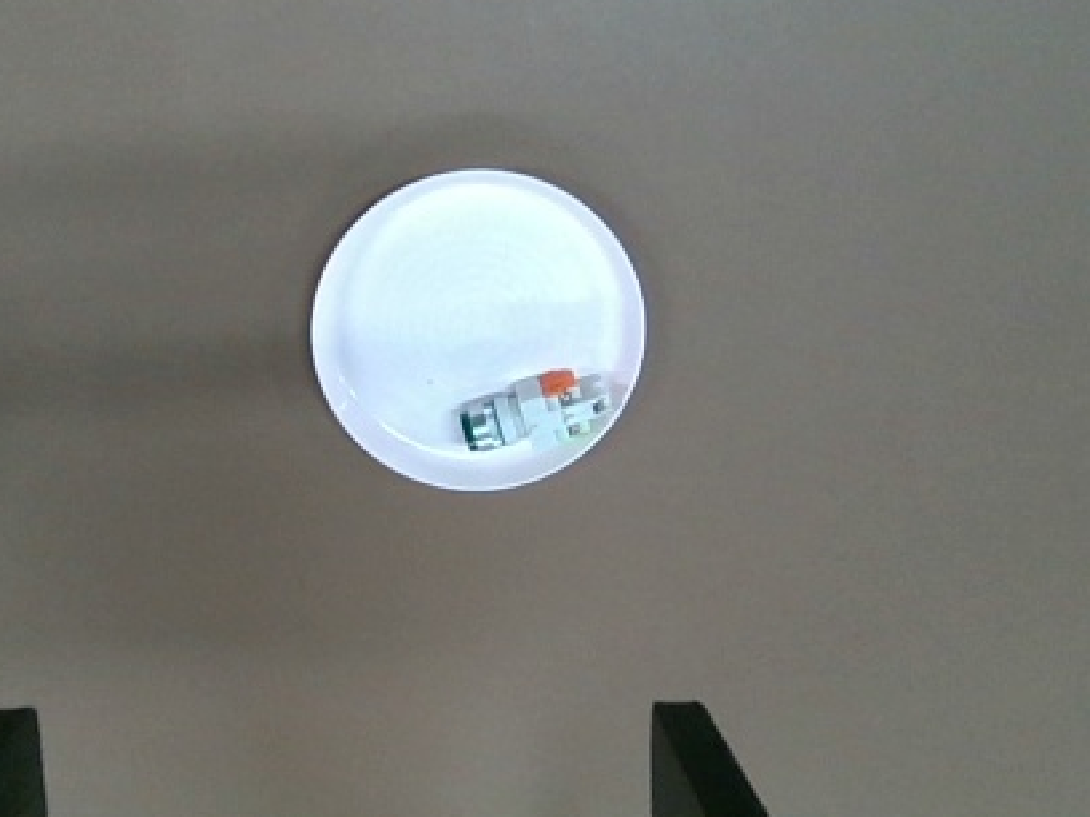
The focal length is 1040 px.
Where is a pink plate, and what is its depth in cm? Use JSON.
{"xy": [436, 295], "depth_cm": 58.1}
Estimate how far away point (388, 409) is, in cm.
60.0
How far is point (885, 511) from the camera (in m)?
0.615
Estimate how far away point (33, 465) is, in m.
0.616
